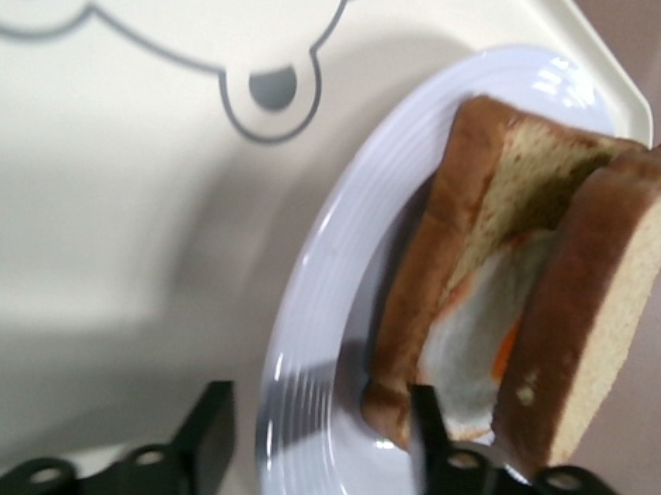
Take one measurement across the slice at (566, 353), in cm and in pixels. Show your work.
True size: about 10.5 cm
Edge pixels: (520, 470), (647, 151)
Size in the image = sqrt((647 - 520)^2 + (470 - 151)^2) = 343 px
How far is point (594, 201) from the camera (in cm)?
15.5
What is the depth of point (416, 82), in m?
0.205
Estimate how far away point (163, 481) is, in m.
0.111
